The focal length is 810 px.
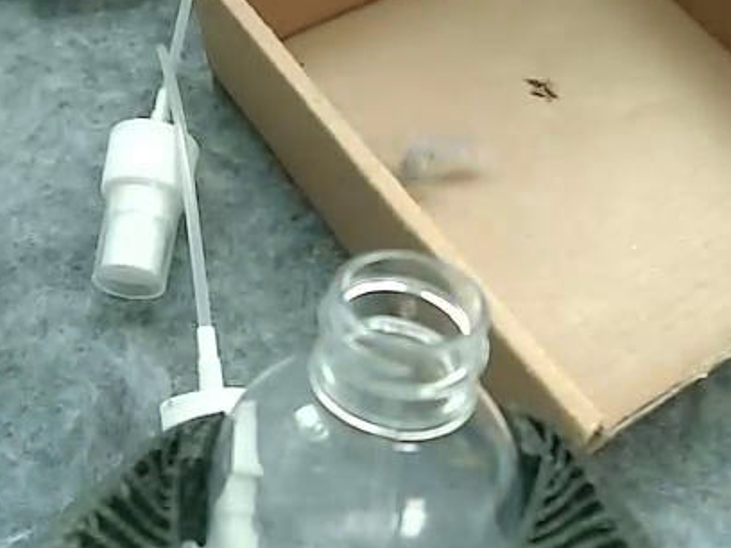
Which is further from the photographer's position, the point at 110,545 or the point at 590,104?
the point at 590,104

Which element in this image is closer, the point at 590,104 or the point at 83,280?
the point at 83,280

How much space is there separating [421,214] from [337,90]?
8.5cm

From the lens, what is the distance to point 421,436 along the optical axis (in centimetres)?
10.2

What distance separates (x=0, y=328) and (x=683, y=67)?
0.22 metres

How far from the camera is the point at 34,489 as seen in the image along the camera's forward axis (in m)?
0.18

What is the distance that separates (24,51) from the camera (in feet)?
0.80

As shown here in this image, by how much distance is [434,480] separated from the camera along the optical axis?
0.10 meters

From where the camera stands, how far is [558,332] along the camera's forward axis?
0.21 metres

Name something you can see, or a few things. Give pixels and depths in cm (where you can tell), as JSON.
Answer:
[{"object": "cardboard box", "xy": [622, 171], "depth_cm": 23.9}, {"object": "clear bottle", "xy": [380, 466]}]

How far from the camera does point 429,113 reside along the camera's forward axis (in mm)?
243

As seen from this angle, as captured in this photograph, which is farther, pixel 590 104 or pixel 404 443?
pixel 590 104

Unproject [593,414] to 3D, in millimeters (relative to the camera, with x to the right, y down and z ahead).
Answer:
(43, 27, 154)

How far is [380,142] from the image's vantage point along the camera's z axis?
9.26 inches

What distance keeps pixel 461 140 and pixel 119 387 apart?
11.9 centimetres

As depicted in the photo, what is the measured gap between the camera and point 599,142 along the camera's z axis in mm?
243

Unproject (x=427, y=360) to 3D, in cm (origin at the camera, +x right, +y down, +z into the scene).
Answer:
(0.7, 1.1, 9.8)
